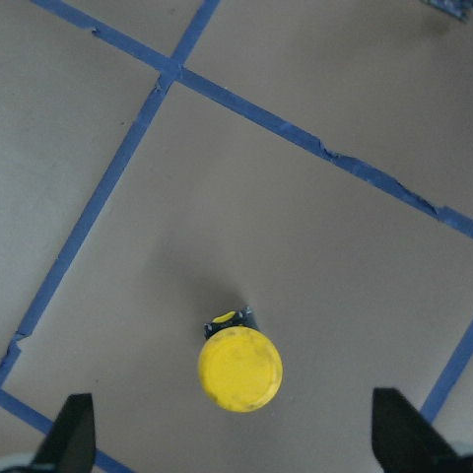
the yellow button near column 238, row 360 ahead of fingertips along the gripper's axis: 0.058 m
